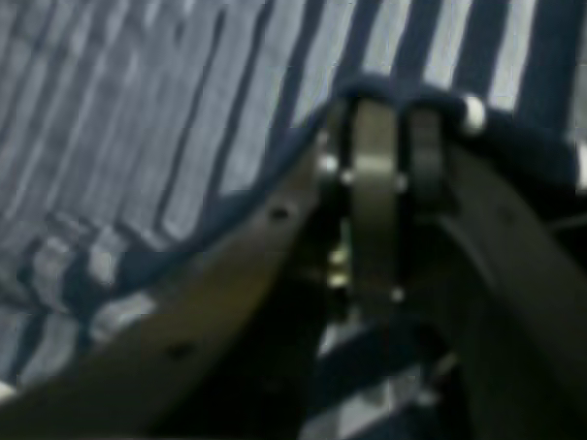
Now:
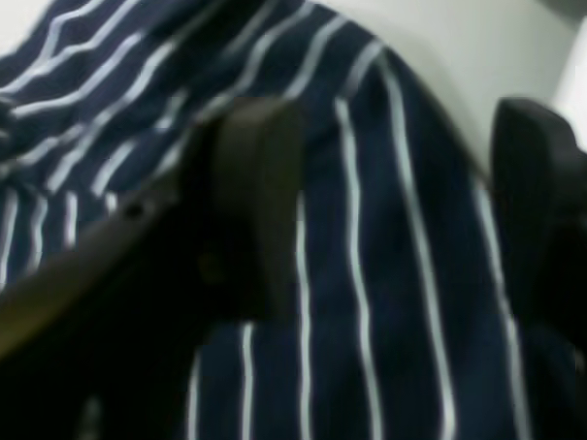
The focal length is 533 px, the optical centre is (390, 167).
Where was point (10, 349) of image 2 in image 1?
on the gripper
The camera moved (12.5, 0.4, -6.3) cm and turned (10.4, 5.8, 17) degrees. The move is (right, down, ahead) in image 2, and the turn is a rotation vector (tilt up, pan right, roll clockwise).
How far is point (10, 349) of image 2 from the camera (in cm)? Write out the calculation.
Same point in image 1: it moves with the camera, so can't triangulate
Depth by eye ≈ 5.5 cm
